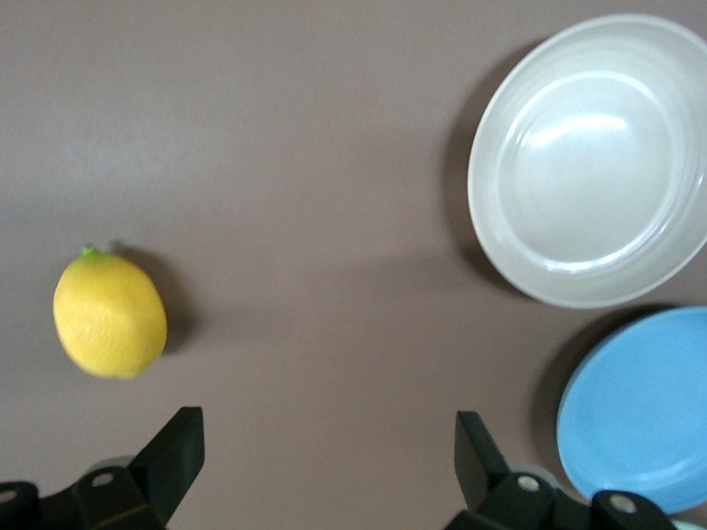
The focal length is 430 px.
Q1. Guess how far the surface at <170, 205> is from the lens. (in cm)
A1. roughly 30.7 centimeters

Q2. Which of these two is further from the camera: the surface at <539, 147>, the surface at <555, 437>?
A2. the surface at <555, 437>

Q3. The surface at <224, 64> and the surface at <280, 336>: which one is nearer to the camera?
A3. the surface at <224, 64>

Q4. What's the distance to the surface at <544, 287> from the camera position in cm?
A4. roughly 32.5 centimeters

Q5. Checking: how far is the surface at <527, 110> from my camera right now in cm?
A5. roughly 29.6 centimeters

